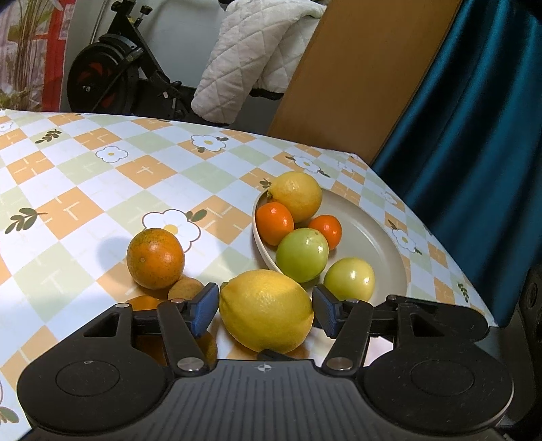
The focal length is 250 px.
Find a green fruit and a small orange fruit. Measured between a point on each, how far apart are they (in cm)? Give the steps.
Green fruit: at (304, 251), depth ≈ 20.6 cm
Small orange fruit: at (273, 218), depth ≈ 23.1 cm
Gap in the image plane ≈ 3.7 cm
Depth gap = 23.1 - 20.6 = 2.5 cm
Straight-line distance = √(gap in the image plane² + depth gap²) = √(3.7² + 2.5²) = 4.5 cm
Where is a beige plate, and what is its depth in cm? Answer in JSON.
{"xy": [366, 241], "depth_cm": 31.4}
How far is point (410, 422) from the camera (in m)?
0.04
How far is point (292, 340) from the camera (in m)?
0.14
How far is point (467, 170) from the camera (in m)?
0.47
